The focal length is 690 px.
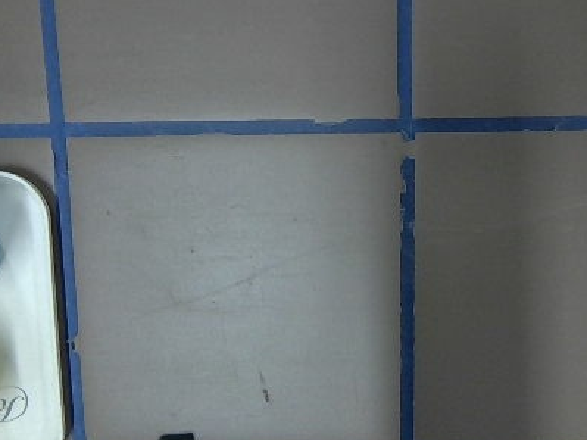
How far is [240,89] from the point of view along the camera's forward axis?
46.0 centimetres

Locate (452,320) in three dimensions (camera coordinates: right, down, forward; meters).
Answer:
(0.112, 0.071, 0.482)

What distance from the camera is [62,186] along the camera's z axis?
1.591 ft

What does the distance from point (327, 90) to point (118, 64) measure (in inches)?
5.46

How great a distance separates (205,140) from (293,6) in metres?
0.106

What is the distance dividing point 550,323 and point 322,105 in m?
0.222

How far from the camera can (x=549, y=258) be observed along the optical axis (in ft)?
1.531

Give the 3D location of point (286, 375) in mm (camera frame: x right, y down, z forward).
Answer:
(-5, 112, 502)

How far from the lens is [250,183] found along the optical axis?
0.473 metres

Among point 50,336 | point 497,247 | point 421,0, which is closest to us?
point 421,0

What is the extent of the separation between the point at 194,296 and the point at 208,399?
3.08 inches

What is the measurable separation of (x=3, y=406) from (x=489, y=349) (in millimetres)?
351

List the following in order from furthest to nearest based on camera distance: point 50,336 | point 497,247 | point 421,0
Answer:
point 50,336
point 497,247
point 421,0

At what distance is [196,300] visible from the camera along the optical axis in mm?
495

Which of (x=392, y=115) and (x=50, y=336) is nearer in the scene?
(x=392, y=115)

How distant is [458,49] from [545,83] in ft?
0.204

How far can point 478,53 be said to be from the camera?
0.441 metres

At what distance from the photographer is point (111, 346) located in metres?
0.508

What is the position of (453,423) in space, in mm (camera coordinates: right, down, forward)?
(117, 148, 498)

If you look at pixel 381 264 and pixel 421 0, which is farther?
pixel 381 264

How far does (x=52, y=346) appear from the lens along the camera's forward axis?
50.6 cm

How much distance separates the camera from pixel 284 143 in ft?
1.526

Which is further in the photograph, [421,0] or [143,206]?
[143,206]
